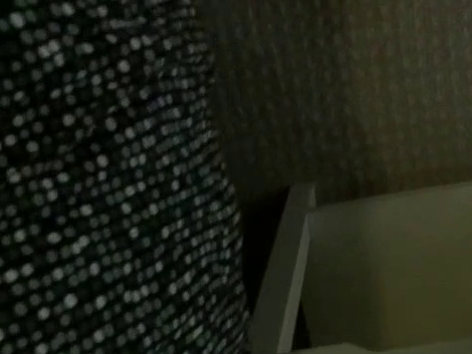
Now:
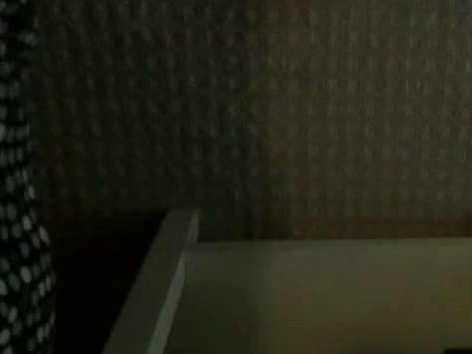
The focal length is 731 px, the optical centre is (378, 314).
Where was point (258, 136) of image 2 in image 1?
[353, 114]
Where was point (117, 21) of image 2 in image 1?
[235, 44]
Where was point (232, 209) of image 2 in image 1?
[340, 177]
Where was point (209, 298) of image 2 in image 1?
[331, 248]
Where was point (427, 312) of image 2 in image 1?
out of view
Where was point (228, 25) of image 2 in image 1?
[318, 31]
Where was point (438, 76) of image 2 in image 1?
out of view
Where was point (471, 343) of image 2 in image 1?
out of view
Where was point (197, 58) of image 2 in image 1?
[298, 61]
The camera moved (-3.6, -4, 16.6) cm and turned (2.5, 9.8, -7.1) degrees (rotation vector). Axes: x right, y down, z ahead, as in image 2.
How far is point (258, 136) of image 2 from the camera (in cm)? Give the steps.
Same point in image 1: (353, 114)
Lens distortion: small
Corrected for the turn = (353, 114) rotated by (-2.5, -9.8, 7.1) degrees = (251, 135)
Shift in x = 251 - 258 = -7 px, too small to triangulate
Depth by eye ≈ 70.5 cm
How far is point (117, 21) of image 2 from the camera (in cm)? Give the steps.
Same point in image 1: (235, 44)
Lens distortion: small
Corrected for the turn = (235, 44) rotated by (-2.5, -9.8, 7.1) degrees = (138, 45)
Shift in y = 45 - 21 = 24 px
Pixels from centre = 45 - 314 = -269 px
Depth = (focal length · move down - pixels from centre · move ahead) / shift = (731 · (-4) - (-269) · 16.6) / 24 = (-2924 - (-4465.4)) / 24 = 1541.4 / 24 = 64.2 cm
